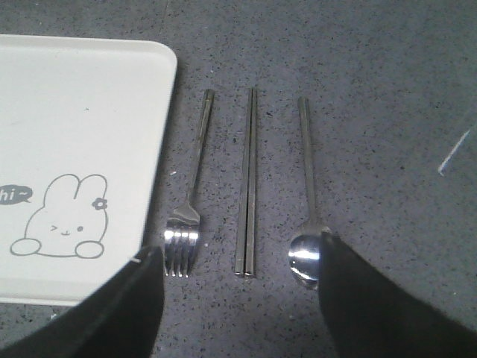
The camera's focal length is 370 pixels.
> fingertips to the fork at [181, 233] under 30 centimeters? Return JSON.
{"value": true}
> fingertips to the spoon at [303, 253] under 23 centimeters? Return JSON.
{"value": true}
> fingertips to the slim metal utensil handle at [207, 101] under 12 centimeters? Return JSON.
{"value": false}
